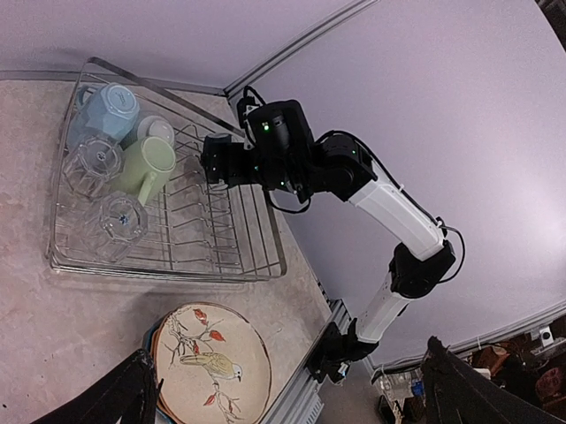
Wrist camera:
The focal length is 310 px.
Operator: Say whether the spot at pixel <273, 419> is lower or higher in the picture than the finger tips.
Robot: lower
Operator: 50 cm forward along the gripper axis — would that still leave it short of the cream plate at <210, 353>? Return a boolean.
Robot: false
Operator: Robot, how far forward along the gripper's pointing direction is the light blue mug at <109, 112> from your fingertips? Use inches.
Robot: 11.5 in
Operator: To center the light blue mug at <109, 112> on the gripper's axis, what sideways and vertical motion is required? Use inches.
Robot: left by 8.5 in / up by 2.1 in
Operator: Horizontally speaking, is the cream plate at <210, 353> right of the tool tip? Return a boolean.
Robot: false
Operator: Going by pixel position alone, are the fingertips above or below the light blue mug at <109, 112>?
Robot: below
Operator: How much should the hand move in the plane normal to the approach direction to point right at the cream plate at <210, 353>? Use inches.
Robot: left by 4.2 in / down by 10.9 in
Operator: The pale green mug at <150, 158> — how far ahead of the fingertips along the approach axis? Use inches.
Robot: 12.0 in
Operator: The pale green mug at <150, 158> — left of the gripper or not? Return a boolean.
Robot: true
